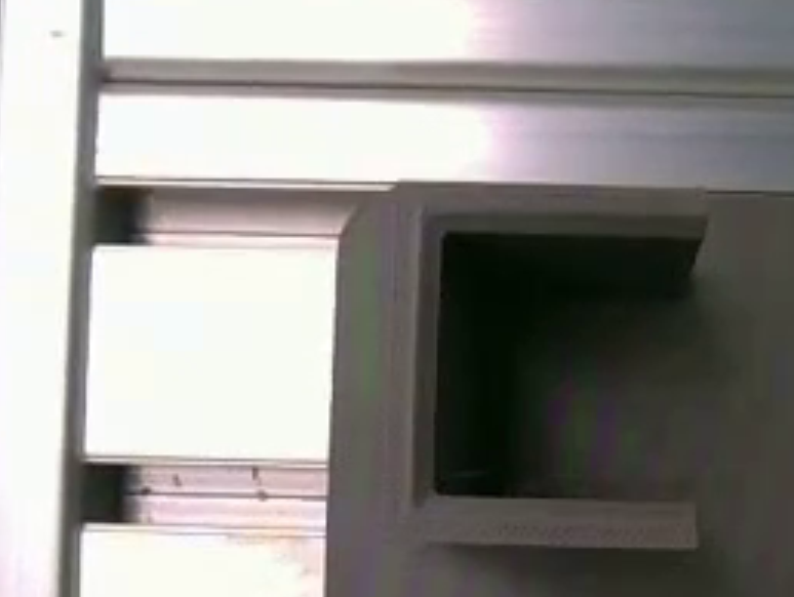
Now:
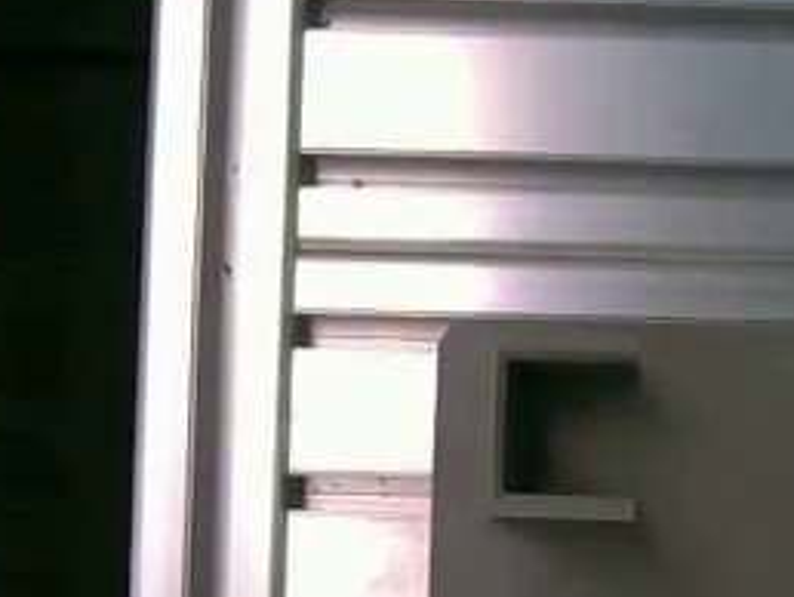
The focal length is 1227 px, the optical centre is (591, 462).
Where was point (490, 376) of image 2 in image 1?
[412, 262]
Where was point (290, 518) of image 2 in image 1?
[89, 535]
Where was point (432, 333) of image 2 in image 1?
[328, 221]
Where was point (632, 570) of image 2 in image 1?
out of view
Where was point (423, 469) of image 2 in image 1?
[317, 456]
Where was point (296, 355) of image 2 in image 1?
[98, 257]
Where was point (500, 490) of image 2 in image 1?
[423, 490]
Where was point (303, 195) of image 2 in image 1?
out of view
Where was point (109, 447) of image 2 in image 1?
hidden
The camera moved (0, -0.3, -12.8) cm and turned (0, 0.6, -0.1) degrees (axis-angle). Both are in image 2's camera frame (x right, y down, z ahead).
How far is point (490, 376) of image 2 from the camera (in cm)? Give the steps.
In image 1: (412, 262)
Lens distortion: small
Corrected for the turn = (412, 262) rotated by (0, -0.6, 0.1) degrees = (399, 261)
Shift in y = 261 - 376 = -115 px
Pixels from centre = 261 - 462 = -201 px
Depth = (focal length * move down - pixels from centre * move ahead) / shift = (1227 * (-0.3) - (-201) * (-12.8)) / (-115) = (-368.1 - 2572.8) / (-115) = -2940.9 / (-115) = 25.6 cm
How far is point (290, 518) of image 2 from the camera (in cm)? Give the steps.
In image 1: (89, 535)
Lens distortion: small
Corrected for the turn = (89, 535) rotated by (0, -0.6, 0.1) degrees = (74, 534)
Shift in x = 74 - 290 = -216 px
Pixels from centre = 74 - 591 = -517 px
Depth = (focal length * move right - pixels from centre * move ahead) / shift = (1227 * 0 - (-517) * (-12.8)) / (-216) = (0 - 6617.6) / (-216) = -6617.6 / (-216) = 30.6 cm
